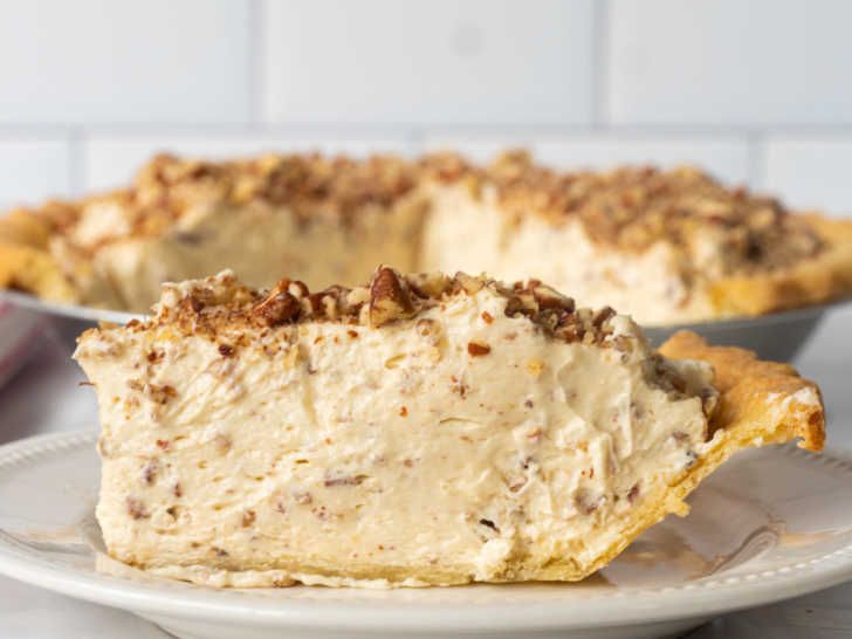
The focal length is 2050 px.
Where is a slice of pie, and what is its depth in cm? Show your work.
Position in the image: (409, 431)
Opposite edges: (104, 437), (818, 419)
Size in the image = √((818 − 104)² + (437 − 419)²) = 714 px
Physical size ≈ 11.9 cm
Distance = focal length × physical size ÷ size in the image = 2050 × 11.9 ÷ 714 = 34.2 cm
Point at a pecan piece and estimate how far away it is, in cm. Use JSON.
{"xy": [389, 297], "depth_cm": 33.6}
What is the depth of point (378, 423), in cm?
34.1
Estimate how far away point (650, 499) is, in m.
0.341
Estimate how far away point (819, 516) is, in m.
0.344
